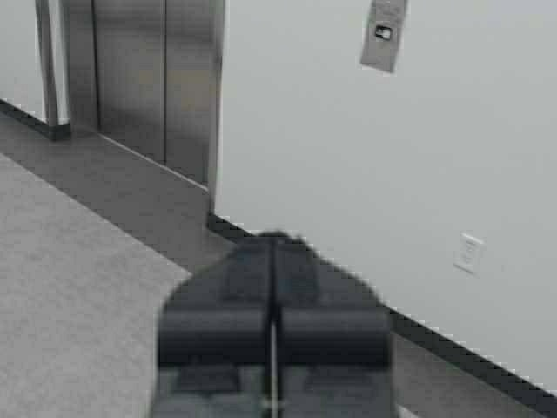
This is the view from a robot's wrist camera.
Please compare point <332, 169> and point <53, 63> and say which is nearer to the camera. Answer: point <332, 169>
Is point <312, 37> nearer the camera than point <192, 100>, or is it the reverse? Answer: point <312, 37>
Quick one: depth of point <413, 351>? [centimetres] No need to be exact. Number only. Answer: 169
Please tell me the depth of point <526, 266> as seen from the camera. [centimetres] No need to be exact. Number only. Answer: 145
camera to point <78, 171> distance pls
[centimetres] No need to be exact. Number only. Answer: 248
